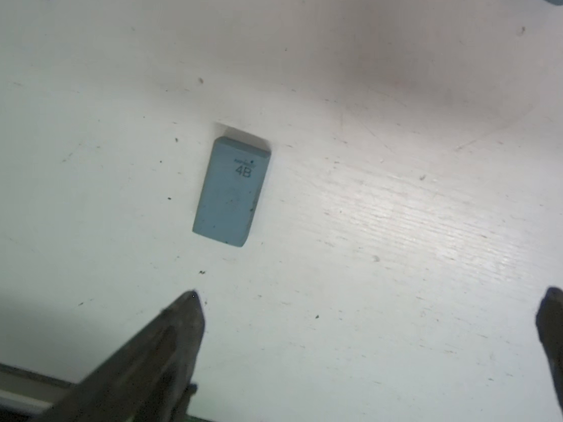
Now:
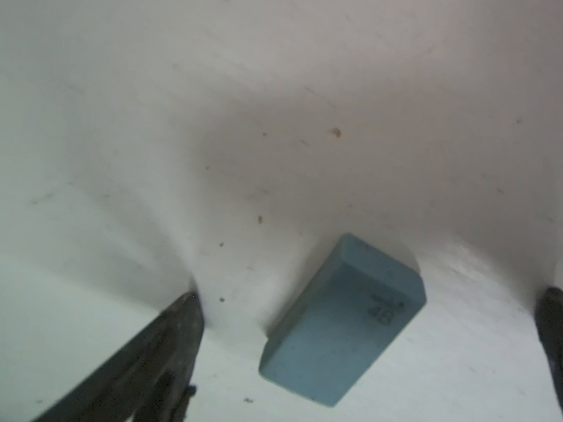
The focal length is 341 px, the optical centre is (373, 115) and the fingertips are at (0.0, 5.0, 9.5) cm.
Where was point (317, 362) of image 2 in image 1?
[220, 213]
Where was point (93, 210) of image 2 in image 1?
[94, 157]
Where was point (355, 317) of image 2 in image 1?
[230, 177]
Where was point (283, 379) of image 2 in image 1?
[206, 230]
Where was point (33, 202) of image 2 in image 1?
[62, 160]
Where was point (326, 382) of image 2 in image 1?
[230, 227]
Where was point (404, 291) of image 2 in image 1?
[253, 153]
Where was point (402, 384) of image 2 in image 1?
[289, 233]
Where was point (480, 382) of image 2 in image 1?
[335, 221]
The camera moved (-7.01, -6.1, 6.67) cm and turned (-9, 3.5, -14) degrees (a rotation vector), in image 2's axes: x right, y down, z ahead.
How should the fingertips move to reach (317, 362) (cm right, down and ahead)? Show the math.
In image 1: (220, 213)
Lens distortion: small
Without the rotation = (220, 213) rotated by (9, -3.5, 14) degrees = (185, 117)
Shift in y = 117 - 362 = -245 px
Pixels from centre = 117 - 115 = 2 px
Depth = (focal length * move down - pixels from centre * move ahead) / shift = (341 * (-6.1) - 2 * 6.67) / (-245) = (-2080.1 - 13.34) / (-245) = -2093.44 / (-245) = 8.5 cm
Right of the camera ≈ -1.4 cm
Down from the camera ≈ 5.8 cm
From the fingertips = (right, down, depth) - fingertips = (-1.4, 5.8, 8.5) - (0.0, 5.0, 9.5) = (-1.4, 0.8, -1.0) cm
Between the fingers? yes
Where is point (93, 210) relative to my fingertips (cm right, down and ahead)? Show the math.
In image 1: (94, 157)
Lens distortion: small
Without the rotation = (94, 157) rotated by (9, -3.5, 14) degrees = (59, 29)
Shift in y = 29 - 210 = -181 px
Pixels from centre = 29 - 115 = -86 px
Depth = (focal length * move down - pixels from centre * move ahead) / shift = (341 * (-6.1) - (-86) * 6.67) / (-181) = (-2080.1 - (-573.62)) / (-181) = -1506.48 / (-181) = 8.3 cm
Right of the camera = (x - centre x) * depth / focal length = (93 - 373) * 8.3 / 341 = -6.8 cm
Down from the camera = (y - centre y) * depth / focal length = (210 - 115) * 8.3 / 341 = 2.3 cm
From the fingertips = (right, down, depth) - fingertips = (-6.8, 2.3, 8.3) - (0.0, 5.0, 9.5) = (-6.8, -2.7, -1.2) cm
Between the fingers? no
